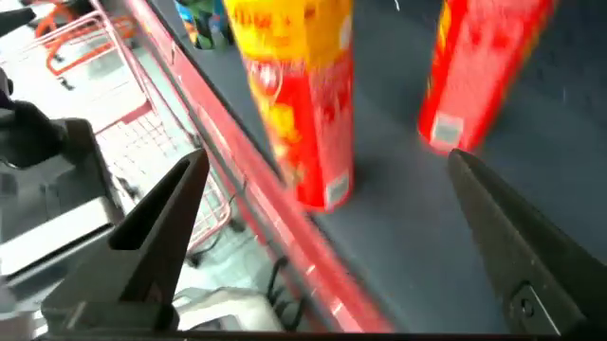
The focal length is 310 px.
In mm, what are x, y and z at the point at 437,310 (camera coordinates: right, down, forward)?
(99, 104, 228)

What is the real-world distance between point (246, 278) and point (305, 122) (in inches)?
44.61

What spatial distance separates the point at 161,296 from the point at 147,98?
0.77 metres

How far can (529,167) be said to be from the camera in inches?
11.25

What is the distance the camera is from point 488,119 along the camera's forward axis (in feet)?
0.89

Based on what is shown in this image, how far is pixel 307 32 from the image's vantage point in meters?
0.14

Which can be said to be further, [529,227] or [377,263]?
[377,263]

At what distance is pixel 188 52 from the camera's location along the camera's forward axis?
1.514 ft

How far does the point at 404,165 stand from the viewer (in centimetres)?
30.5

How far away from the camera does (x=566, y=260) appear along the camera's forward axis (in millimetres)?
73

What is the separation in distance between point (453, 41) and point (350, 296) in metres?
0.21

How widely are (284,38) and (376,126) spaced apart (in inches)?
8.51

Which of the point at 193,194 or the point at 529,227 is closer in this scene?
the point at 529,227

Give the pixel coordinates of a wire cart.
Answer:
[95,104]

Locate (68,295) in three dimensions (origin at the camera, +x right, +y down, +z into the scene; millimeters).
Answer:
(-51, 27, 67)

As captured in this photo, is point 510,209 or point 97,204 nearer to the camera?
point 510,209

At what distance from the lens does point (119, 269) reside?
7.4 centimetres

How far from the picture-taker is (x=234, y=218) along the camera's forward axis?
133.4cm
